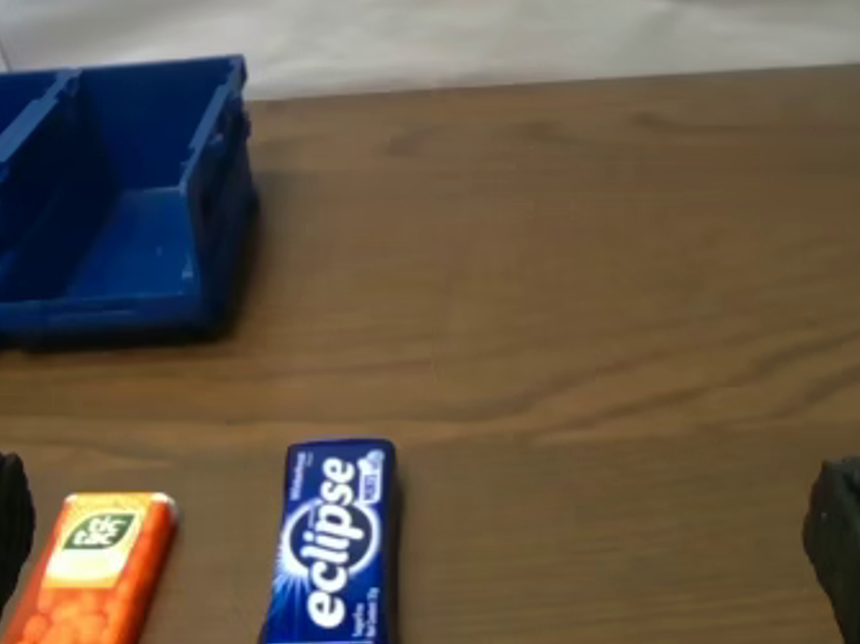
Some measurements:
would 0.03 m of forward travel leave the gripper short of the blue pack at pixel [332, 611]
Write 1 for yes and 0 for no. Answer: 1
Say whether I should move up or down, in my camera's view, to point at the blue pack at pixel [332, 611]. Answer: down
how far to the orange pack at pixel [80, 614] from the fingertips Answer: 0.207 m
Sideways distance, fingertips to the blue pack at pixel [332, 611]? Answer: 0.029 m left
